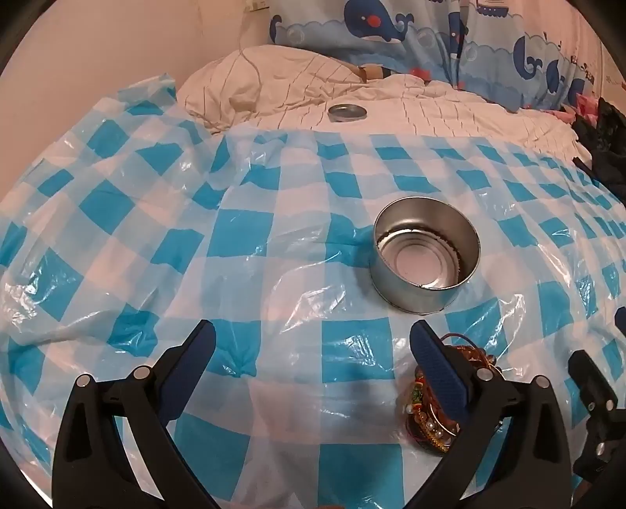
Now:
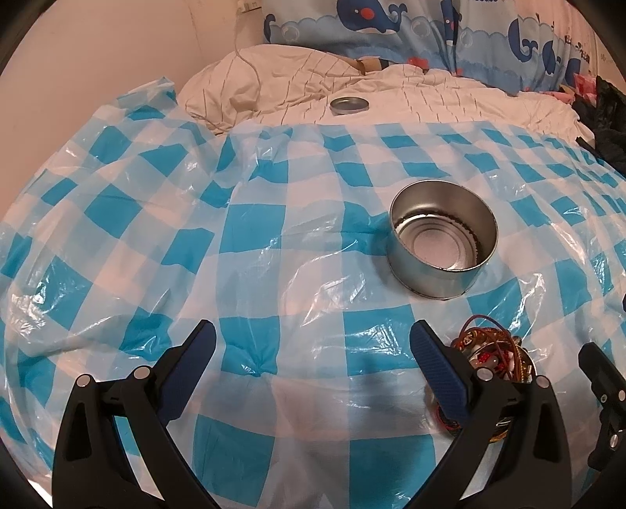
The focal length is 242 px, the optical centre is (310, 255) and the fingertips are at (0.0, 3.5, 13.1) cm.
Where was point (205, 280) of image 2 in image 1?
[191, 281]
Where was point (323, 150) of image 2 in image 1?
[316, 158]
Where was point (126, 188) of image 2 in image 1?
[120, 184]
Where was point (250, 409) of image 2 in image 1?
[228, 408]
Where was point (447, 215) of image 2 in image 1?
[432, 232]
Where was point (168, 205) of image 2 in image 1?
[161, 204]
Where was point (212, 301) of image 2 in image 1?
[197, 302]
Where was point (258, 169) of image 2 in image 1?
[250, 173]
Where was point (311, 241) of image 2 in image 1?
[295, 251]
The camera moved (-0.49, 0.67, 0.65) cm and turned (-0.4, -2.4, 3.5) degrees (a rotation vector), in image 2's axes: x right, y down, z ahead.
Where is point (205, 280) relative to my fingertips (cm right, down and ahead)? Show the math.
In image 1: (191, 281)
Lens distortion: small
With the camera's turn undone = (191, 281) rotated by (0.4, 2.4, -3.5) degrees = (205, 286)
Parallax in y = 286 - 280 = 6 px, too small to triangulate
Depth by eye ≈ 19.0 cm
Right of the camera ≈ -8.9 cm
Down from the camera ≈ 2.1 cm
Offset = (right, down, depth) - fingertips = (-8.9, 2.1, 19.0) - (0.0, 3.5, 13.1) = (-8.9, -1.4, 5.9) cm
Would the fingertips close on that exact spot? no
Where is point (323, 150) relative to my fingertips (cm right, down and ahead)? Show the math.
In image 1: (316, 158)
Lens distortion: small
With the camera's turn undone = (316, 158) rotated by (0.4, 2.4, -3.5) degrees = (320, 155)
Parallax in y = 155 - 150 = 5 px, too small to triangulate
Depth by eye ≈ 32.0 cm
Right of the camera ≈ 1.8 cm
Down from the camera ≈ -14.8 cm
Offset = (right, down, depth) - fingertips = (1.8, -14.8, 32.0) - (0.0, 3.5, 13.1) = (1.8, -18.3, 18.9) cm
Would the fingertips close on that exact spot? no
